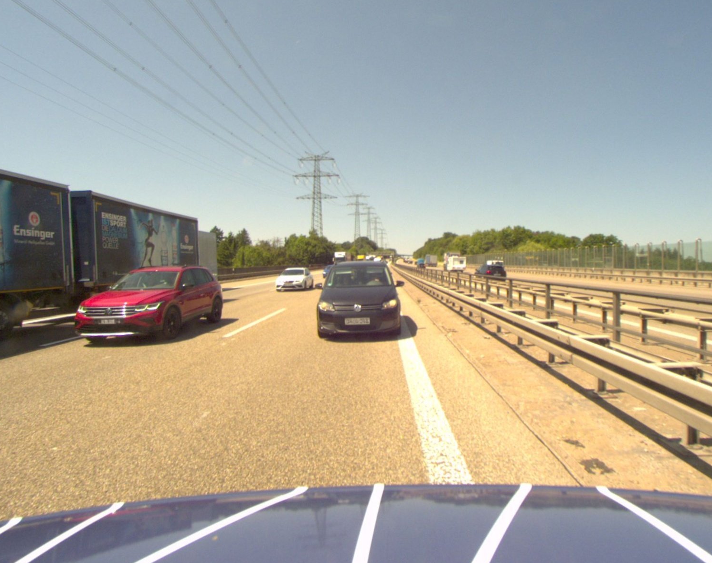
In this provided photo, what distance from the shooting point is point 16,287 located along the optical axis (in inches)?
423

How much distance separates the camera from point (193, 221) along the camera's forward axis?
20441 mm

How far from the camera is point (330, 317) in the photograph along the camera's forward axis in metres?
8.85

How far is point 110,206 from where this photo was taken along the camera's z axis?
47.1ft

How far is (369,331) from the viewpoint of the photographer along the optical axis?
8.88m

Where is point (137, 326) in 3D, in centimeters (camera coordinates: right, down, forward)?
(-441, 90, 912)

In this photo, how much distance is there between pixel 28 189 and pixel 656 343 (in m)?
14.5

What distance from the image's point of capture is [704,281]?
29.1 meters

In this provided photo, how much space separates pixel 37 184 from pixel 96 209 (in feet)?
7.48

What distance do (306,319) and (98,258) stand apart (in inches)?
261

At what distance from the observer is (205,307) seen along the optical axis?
38.1ft

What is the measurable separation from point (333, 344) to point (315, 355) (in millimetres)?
1103

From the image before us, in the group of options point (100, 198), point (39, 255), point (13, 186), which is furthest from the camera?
point (100, 198)

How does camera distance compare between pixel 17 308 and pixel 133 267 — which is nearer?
pixel 17 308

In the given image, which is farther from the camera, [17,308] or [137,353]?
[17,308]

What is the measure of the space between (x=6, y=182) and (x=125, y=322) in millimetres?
4909

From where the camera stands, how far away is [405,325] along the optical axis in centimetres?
1153

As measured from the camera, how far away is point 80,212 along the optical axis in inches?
523

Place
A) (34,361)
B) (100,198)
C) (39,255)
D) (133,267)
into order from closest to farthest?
(34,361), (39,255), (100,198), (133,267)

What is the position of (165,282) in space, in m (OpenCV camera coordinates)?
(-5.38, 0.00, 12.71)

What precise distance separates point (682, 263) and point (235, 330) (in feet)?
119

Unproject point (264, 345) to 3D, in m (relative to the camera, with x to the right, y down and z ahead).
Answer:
(-1.92, 1.35, 9.42)

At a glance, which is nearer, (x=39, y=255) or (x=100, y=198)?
(x=39, y=255)
